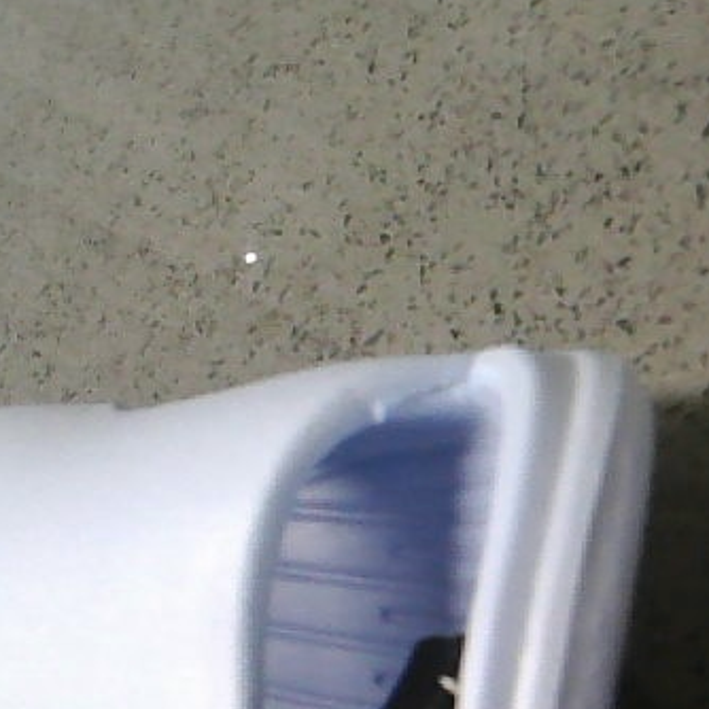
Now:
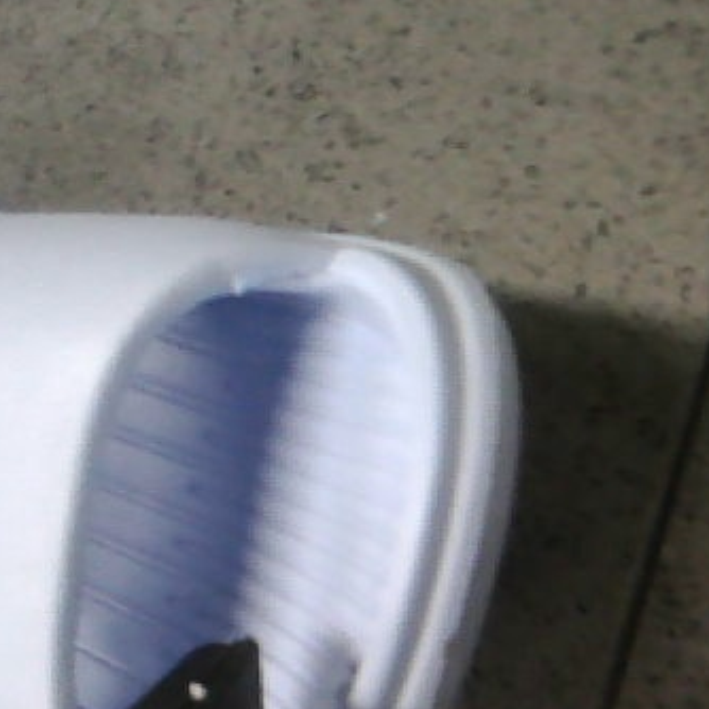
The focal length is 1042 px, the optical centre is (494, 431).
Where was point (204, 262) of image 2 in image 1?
moved
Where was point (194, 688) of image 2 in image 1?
on the gripper
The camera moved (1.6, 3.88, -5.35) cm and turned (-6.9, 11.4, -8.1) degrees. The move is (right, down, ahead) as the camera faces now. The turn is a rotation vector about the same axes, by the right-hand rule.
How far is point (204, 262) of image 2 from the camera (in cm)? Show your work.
Match in image 1: it moved, so can't triangulate
Estimated depth ~ 12.2 cm
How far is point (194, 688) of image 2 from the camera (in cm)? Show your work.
Match in image 1: it moves with the camera, so can't triangulate
Estimated depth ~ 10.0 cm
